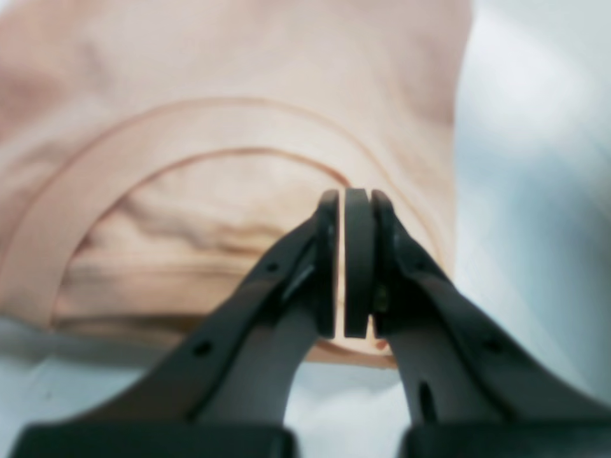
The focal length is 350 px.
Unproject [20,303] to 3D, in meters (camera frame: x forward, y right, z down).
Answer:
(0.156, -0.115, 0.030)

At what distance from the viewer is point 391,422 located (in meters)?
0.17

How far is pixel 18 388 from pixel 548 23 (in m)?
0.39

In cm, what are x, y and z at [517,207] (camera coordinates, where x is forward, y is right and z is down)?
(20.2, 13.4, -1.4)

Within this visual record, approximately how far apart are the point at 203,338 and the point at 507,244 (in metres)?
0.19

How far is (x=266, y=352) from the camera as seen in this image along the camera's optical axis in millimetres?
76

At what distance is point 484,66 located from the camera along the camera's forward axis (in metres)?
0.22

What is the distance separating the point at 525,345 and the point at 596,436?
182mm

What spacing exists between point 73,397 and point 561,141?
0.31 meters

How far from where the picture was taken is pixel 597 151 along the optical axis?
207mm

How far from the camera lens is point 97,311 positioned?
0.15 meters

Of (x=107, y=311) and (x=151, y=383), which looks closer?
(x=151, y=383)

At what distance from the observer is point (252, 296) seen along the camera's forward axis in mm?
78

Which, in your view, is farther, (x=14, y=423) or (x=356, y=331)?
(x=14, y=423)

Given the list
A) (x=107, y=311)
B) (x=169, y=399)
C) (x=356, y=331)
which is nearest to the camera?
(x=169, y=399)

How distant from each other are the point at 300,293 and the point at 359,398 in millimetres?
120

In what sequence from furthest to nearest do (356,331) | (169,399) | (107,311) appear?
(107,311) > (356,331) > (169,399)

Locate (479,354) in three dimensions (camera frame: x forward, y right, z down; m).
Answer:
(0.057, 0.030, 0.022)

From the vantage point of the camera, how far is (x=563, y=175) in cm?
20.5

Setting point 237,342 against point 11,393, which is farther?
point 11,393

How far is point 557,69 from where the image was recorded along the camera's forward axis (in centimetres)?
22.1

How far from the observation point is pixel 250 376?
0.225 ft

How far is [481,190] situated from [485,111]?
56mm
